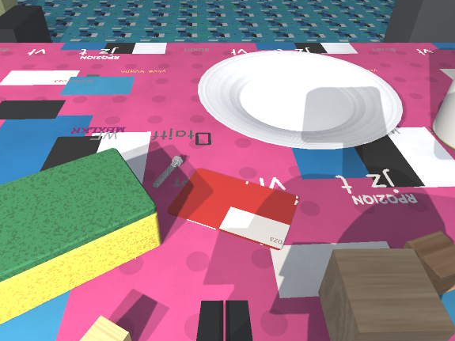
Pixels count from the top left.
1. Across and up/down, how far is the sponge at column 57, row 233 from where the TCP is pointing? Round it.
left: 9 centimeters; up: 2 centimeters
2. which way to nudge the arm for the bolt at column 168, row 171, left or right
left
3. Along the approach vector, what's the offset from the TCP to the bolt at column 168, row 171? Round it.
14 centimeters
4. Give me the in-plane correction for aiming the gripper at the plate at column 300, row 100. Round it.
right: 8 centimeters; up: 10 centimeters
